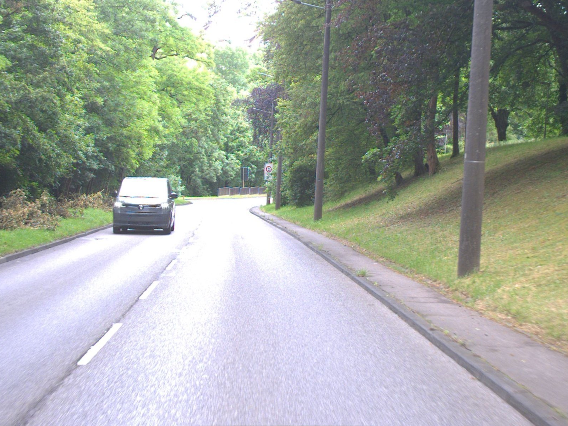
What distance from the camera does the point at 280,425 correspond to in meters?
7.94

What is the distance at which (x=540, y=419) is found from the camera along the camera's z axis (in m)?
7.93

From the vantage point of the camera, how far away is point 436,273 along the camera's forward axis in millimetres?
20837

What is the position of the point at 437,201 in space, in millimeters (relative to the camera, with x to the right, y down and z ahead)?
(5207, -385, 41420)

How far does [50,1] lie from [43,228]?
8.94 m

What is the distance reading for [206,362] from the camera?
422 inches

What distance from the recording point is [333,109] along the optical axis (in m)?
49.2

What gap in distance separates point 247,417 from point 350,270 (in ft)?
49.8

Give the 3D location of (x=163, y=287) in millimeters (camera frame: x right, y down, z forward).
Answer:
(-1850, 1124, 18623)

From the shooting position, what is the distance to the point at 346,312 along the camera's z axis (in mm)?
15323

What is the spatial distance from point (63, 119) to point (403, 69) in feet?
49.5

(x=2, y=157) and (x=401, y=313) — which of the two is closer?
(x=401, y=313)

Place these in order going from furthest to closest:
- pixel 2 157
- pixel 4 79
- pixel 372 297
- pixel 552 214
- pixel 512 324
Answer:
pixel 2 157, pixel 4 79, pixel 552 214, pixel 372 297, pixel 512 324

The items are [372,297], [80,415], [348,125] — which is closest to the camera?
[80,415]

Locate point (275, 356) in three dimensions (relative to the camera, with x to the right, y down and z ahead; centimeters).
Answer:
(-8, 129, 1104)

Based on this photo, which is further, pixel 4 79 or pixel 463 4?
pixel 463 4

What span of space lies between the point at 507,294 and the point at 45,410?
897 centimetres

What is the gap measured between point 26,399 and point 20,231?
22.1 metres

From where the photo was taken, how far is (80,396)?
29.0 feet

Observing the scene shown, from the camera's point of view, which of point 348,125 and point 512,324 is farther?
point 348,125

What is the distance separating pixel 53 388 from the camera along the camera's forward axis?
911 cm

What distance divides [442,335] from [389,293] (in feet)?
16.4

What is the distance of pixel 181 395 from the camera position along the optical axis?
895cm
